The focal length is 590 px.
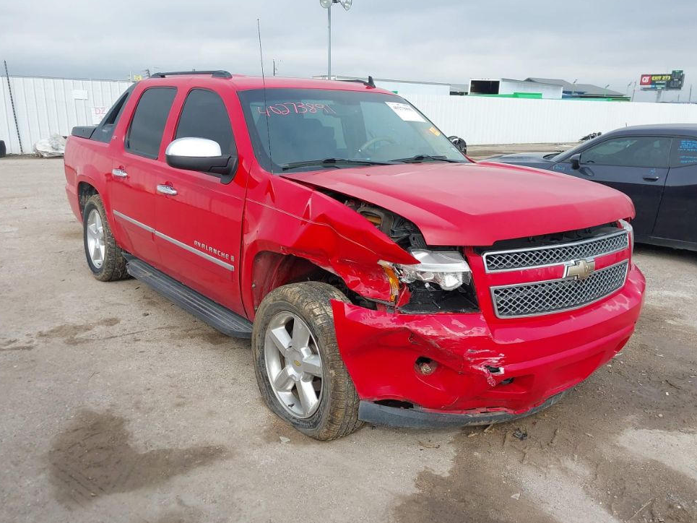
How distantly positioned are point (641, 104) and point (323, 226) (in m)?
38.9

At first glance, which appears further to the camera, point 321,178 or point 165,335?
point 165,335

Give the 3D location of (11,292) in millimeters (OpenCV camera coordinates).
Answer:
(-3055, 285, 5360)

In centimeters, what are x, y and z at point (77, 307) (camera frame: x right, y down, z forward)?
(-231, 39, 504)

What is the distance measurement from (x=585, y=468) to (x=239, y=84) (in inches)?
117

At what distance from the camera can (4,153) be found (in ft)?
59.7

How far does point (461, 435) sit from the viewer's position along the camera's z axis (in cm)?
320

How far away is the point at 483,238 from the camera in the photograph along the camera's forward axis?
2505 mm

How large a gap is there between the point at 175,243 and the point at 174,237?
0.04 metres

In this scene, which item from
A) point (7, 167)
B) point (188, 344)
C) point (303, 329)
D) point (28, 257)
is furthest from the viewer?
point (7, 167)

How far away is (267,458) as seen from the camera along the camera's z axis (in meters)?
2.95

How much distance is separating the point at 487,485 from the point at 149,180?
3.11 m

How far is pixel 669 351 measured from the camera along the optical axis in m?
4.43

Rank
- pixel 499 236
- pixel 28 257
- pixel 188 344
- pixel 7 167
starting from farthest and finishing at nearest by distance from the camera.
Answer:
1. pixel 7 167
2. pixel 28 257
3. pixel 188 344
4. pixel 499 236

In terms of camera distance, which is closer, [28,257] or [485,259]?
[485,259]

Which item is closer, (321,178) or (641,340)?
(321,178)

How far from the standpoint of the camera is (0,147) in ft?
58.7

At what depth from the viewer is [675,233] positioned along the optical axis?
6.84 meters

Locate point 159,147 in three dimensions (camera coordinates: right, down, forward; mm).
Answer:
(-1372, -828, 4314)

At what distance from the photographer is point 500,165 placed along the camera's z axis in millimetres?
4036

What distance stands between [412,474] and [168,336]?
236cm

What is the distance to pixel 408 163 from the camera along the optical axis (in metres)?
3.82

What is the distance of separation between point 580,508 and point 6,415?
3.01 meters
